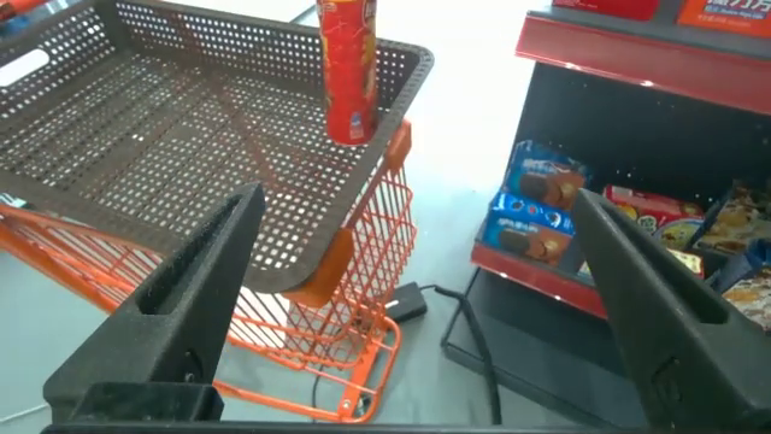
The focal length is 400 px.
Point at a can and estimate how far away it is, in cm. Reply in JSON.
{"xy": [359, 110], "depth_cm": 43.2}
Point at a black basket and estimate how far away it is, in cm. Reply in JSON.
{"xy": [166, 112], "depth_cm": 52.7}
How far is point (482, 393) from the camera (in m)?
0.956
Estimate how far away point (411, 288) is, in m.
1.118
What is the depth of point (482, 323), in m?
1.012
